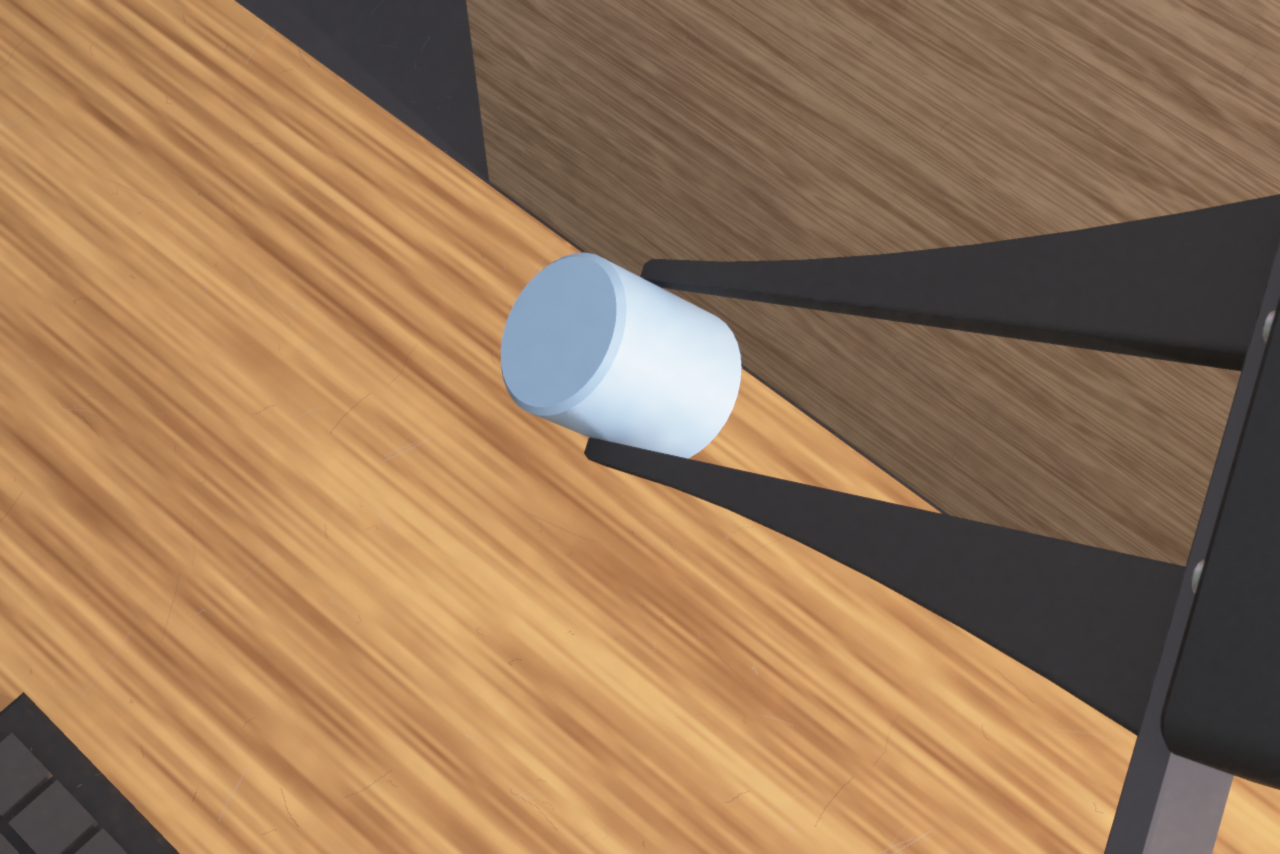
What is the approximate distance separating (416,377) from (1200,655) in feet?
1.226

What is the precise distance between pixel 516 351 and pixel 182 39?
355 millimetres

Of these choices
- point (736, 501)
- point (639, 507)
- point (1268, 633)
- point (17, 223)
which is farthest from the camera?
point (17, 223)

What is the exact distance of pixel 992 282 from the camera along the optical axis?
0.971ft

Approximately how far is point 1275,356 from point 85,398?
41.9 cm

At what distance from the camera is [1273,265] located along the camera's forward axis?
10.26 inches

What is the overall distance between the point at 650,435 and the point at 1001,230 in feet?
2.322

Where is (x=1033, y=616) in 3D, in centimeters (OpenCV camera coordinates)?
(5.5, 2.7, 27.4)

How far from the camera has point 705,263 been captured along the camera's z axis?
13.39 inches

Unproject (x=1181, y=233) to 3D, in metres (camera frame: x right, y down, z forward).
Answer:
(0.076, -0.027, 0.275)

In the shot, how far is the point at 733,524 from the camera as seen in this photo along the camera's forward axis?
56.3 centimetres

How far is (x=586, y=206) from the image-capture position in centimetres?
134.0

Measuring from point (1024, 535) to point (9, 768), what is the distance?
1.080 ft

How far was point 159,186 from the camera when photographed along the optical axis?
0.624 m

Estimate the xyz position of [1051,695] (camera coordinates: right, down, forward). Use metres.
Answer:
(0.113, 0.074, 0.537)

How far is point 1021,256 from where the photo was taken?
294 mm

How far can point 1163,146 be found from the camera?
887 mm

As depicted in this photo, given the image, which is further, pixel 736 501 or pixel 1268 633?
pixel 736 501

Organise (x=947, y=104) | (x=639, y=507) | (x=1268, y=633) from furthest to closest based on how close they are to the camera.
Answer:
(x=947, y=104) > (x=639, y=507) > (x=1268, y=633)

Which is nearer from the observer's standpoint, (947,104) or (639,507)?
(639,507)

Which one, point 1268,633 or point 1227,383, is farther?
point 1227,383

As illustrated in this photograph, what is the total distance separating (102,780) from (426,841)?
0.087 m

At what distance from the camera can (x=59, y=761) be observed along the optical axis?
516 millimetres
